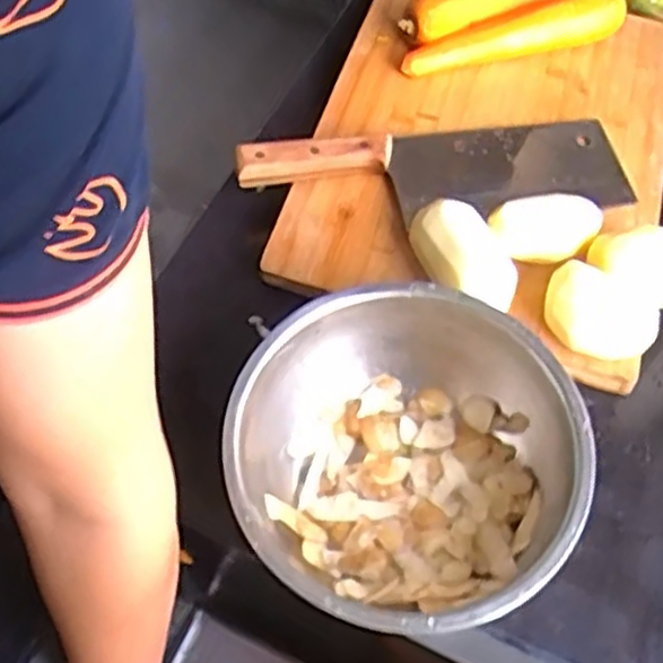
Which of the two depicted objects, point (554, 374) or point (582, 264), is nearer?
point (554, 374)

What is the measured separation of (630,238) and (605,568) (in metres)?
0.213

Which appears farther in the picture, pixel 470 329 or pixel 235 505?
pixel 470 329

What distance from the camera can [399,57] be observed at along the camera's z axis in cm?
66.5

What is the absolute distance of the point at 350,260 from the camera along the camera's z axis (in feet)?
1.845

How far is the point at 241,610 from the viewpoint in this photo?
0.656 metres

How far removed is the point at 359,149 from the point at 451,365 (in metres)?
0.181

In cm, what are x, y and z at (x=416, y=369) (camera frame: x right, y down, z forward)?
(5.5, 2.5, 53.2)

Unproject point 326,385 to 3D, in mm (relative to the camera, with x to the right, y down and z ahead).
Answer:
(-3, 35, 530)

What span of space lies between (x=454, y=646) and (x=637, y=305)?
0.250 meters

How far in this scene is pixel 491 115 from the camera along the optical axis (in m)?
0.637

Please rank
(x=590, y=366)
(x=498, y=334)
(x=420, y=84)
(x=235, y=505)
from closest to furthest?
(x=235, y=505)
(x=498, y=334)
(x=590, y=366)
(x=420, y=84)

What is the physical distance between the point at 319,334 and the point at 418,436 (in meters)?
0.095

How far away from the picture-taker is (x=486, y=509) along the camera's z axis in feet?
1.621

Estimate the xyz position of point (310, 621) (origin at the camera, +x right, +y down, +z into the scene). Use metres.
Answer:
(-0.017, 0.228, 0.646)

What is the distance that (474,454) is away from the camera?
1.713ft

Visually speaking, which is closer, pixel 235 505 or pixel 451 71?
pixel 235 505

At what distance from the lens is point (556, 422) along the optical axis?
487 mm

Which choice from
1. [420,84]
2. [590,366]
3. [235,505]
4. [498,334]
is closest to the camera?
[235,505]

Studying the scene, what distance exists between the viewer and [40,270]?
23.6cm

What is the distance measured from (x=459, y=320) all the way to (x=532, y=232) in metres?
0.100

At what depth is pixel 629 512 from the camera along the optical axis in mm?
527

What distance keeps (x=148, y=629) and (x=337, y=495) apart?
0.142 m
